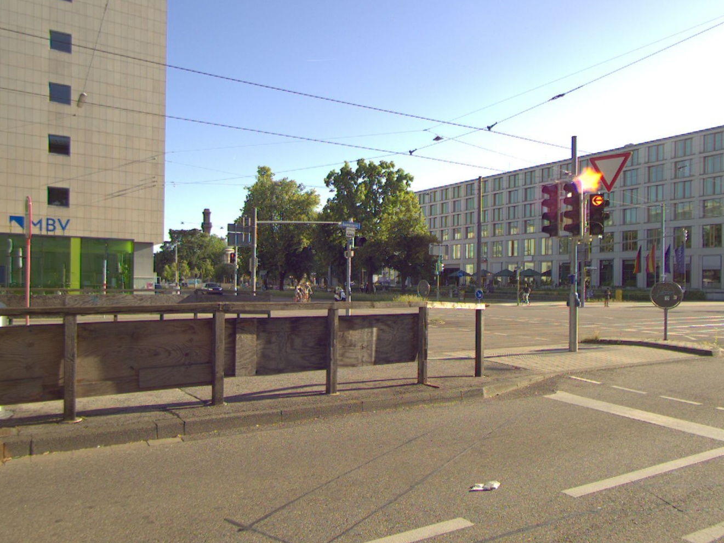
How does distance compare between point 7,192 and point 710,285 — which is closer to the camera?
point 7,192

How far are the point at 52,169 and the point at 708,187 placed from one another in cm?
8142

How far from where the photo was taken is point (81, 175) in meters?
35.4

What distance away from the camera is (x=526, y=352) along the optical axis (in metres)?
10.6

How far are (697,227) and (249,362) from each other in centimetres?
8804

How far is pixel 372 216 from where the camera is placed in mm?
66859

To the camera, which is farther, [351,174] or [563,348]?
[351,174]

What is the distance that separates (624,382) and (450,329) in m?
7.89

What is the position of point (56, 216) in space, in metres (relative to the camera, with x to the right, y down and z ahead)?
(-18.14, -3.17, 30.95)

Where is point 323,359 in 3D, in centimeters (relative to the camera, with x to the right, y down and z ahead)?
(-48, 102, 646)

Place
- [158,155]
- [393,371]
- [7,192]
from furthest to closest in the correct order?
[158,155] > [7,192] > [393,371]

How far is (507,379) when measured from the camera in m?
7.82

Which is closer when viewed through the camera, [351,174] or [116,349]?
[116,349]

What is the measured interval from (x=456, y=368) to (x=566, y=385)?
1580 mm

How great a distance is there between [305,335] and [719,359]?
29.2 feet

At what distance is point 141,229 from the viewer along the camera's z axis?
37.5 meters

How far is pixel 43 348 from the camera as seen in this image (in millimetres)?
4791

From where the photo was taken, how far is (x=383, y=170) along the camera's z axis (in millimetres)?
67189

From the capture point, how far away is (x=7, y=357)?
464 centimetres

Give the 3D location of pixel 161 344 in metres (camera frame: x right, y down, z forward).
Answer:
(-2.05, 0.71, 5.39)

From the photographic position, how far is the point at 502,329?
16.6 meters

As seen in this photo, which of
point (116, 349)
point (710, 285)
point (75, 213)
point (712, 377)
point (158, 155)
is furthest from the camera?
point (710, 285)

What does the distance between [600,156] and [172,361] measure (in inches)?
375
